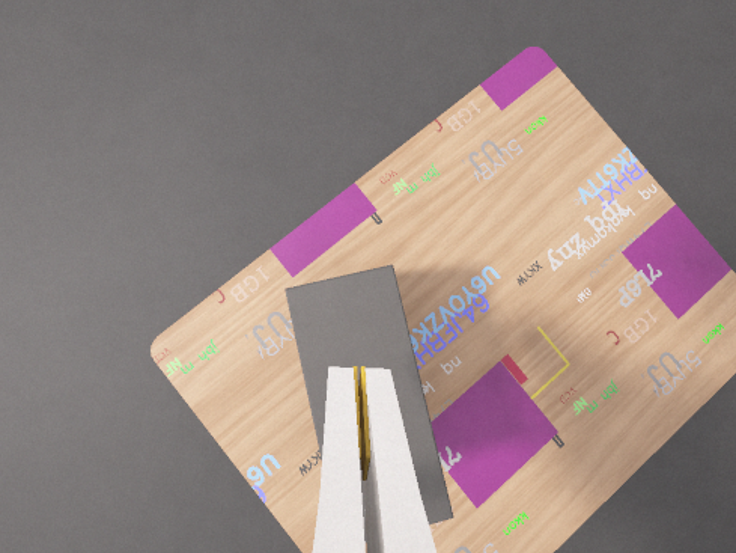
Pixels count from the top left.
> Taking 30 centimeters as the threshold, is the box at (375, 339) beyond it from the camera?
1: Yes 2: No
2
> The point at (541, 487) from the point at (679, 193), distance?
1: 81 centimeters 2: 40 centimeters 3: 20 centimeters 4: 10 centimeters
3
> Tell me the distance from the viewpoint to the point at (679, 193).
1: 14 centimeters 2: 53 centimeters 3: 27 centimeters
3
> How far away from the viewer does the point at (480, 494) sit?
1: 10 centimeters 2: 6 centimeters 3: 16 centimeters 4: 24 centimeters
4
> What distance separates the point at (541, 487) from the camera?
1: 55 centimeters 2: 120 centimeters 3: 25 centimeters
3
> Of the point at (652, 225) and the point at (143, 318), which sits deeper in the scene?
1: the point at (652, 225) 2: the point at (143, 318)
1
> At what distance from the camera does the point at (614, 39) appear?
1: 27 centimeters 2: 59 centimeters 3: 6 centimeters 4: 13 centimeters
1
